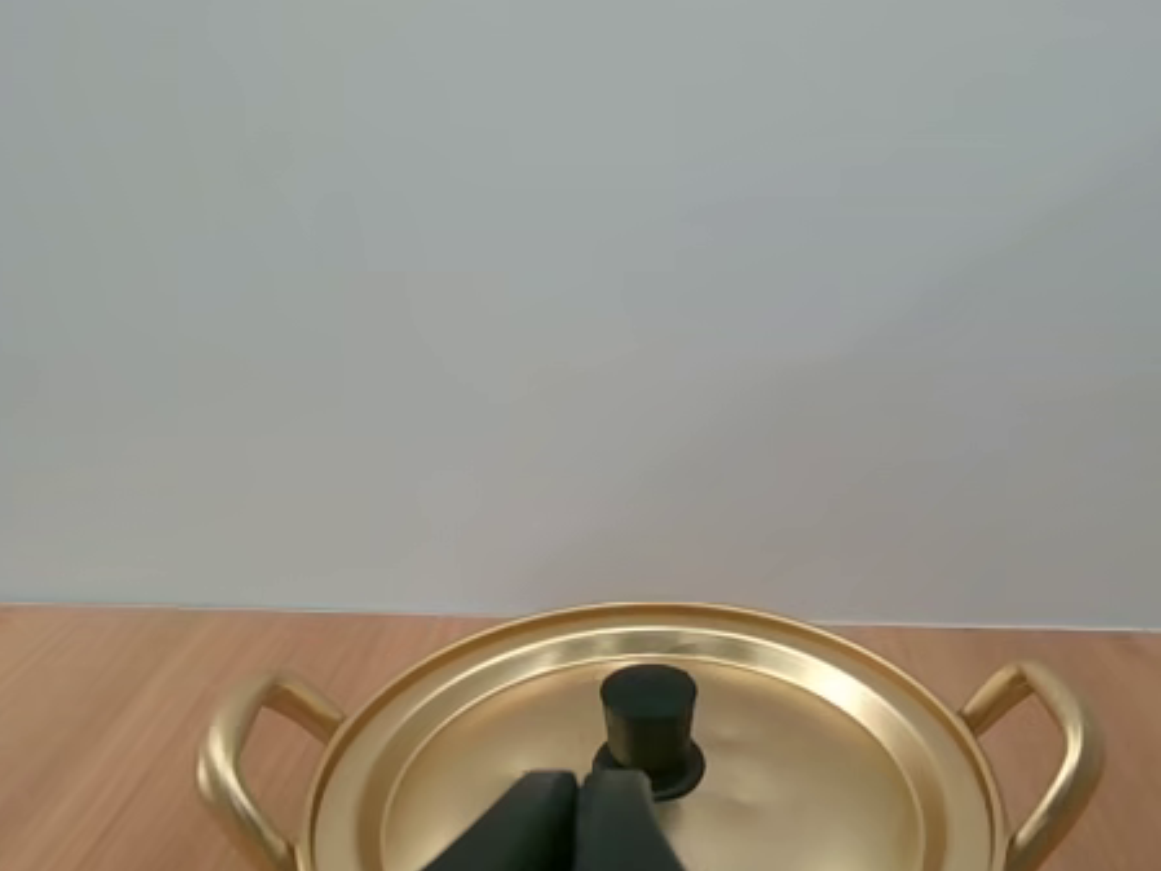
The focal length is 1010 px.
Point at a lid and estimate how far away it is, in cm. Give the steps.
Pixel: (833, 812)
Edge pixels: (336, 735), (1001, 851)
Span in the image = √((1001 − 336)² + (851 − 735)²) = 675 px
Real span ≈ 16.6 cm
Distance = focal length × real span / span in the image = 1010 × 16.6 / 675 = 24.8 cm
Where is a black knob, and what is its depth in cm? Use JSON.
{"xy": [650, 701], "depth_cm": 23.7}
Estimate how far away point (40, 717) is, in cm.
37.5
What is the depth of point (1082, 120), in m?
0.35
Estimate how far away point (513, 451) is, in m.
0.41
